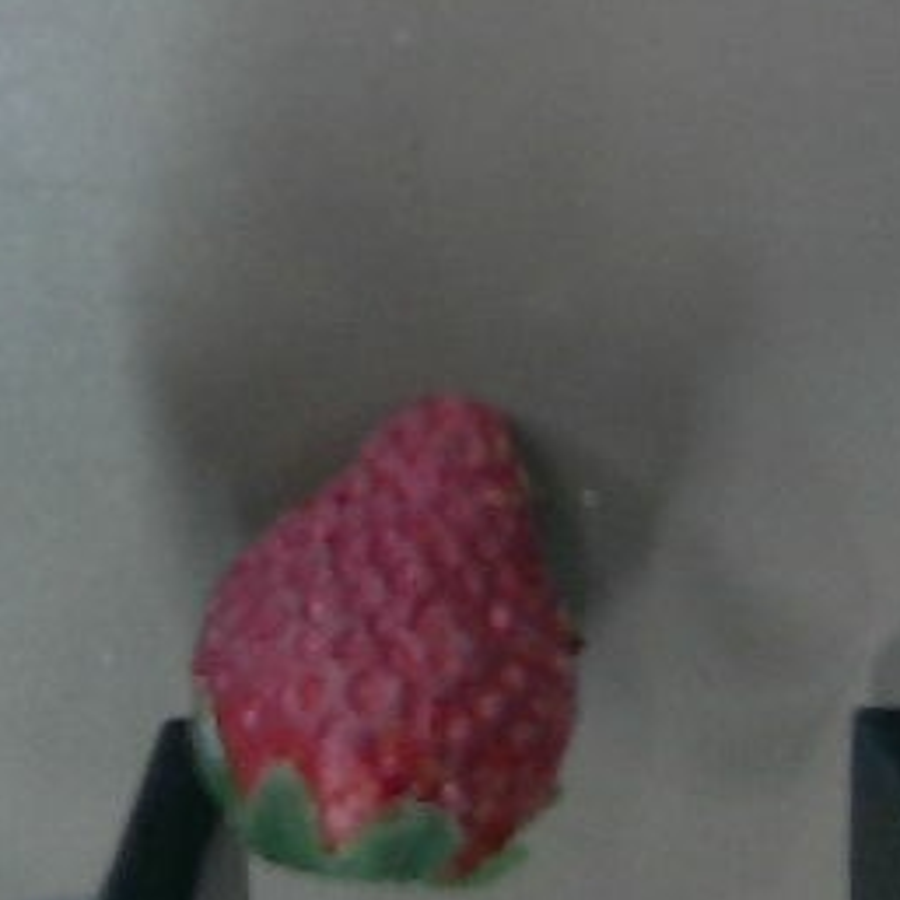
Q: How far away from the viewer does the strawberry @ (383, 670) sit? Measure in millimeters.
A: 116 millimeters
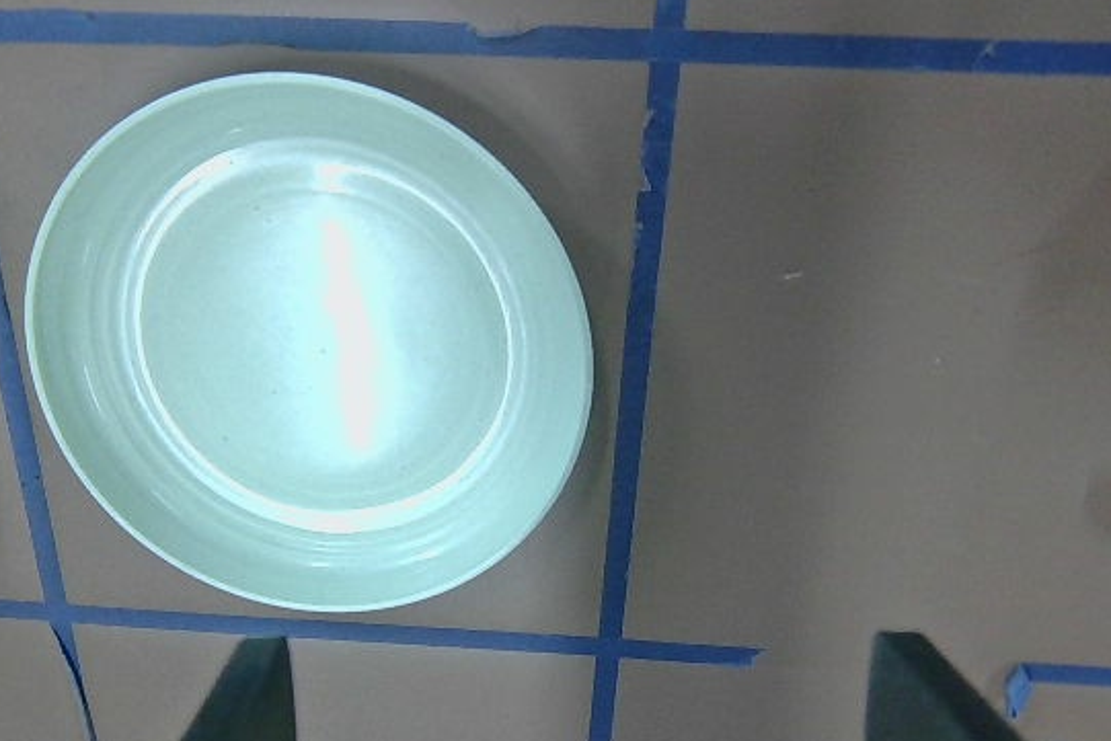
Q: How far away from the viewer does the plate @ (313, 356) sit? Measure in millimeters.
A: 350 millimeters
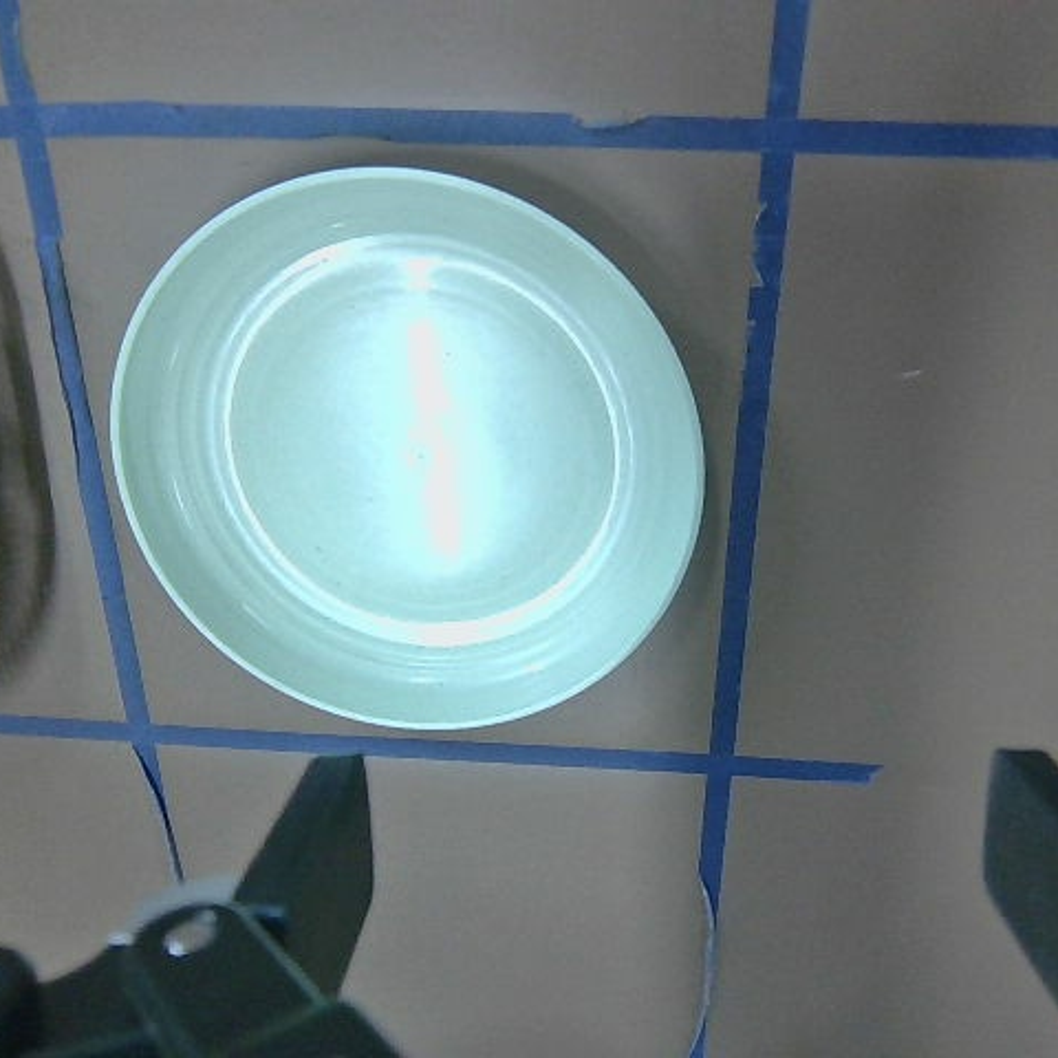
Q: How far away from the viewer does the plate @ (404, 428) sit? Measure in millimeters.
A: 355 millimeters
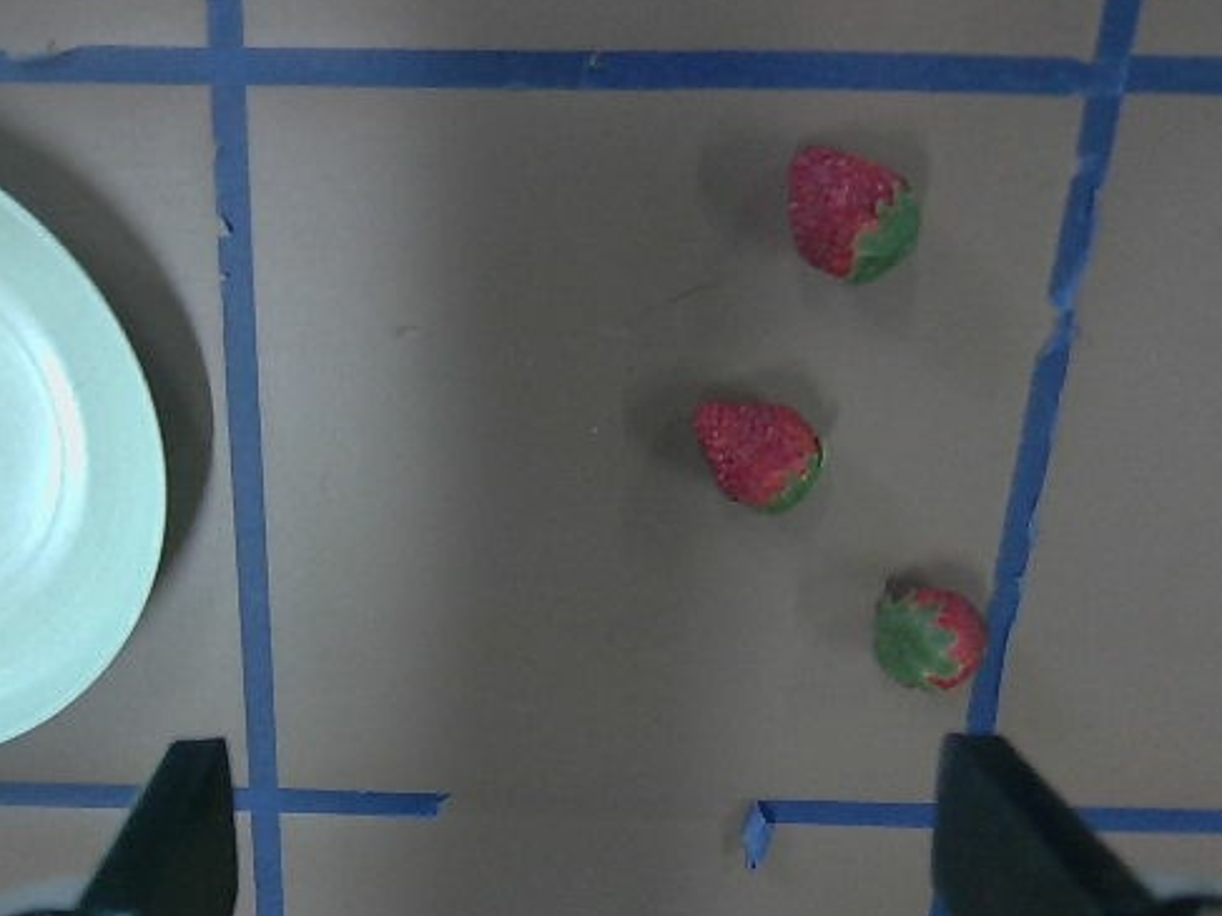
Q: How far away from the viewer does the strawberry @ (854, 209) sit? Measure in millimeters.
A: 300 millimeters
